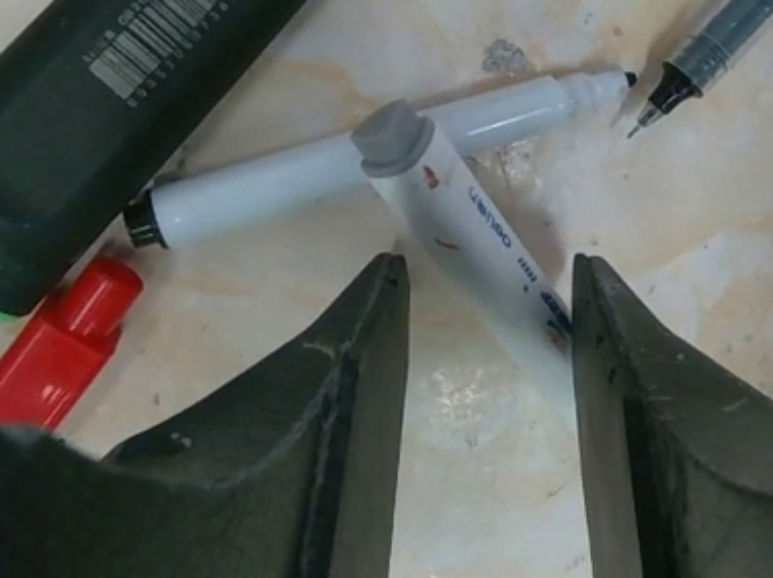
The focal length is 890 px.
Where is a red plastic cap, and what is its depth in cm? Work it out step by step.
Position in the image: (48, 359)
Opposite edges: (24, 329), (91, 380)
Span in the image = sqrt((91 - 24)^2 + (380 - 329)^2) = 84 px
Real span: about 1.2 cm
Distance = focal length * real span / span in the image = 890 * 1.2 / 84 = 12.7 cm
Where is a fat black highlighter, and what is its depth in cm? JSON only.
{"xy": [99, 85], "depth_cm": 12.3}
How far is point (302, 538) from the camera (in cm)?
6.2
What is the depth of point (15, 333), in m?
0.140
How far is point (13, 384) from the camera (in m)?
0.131
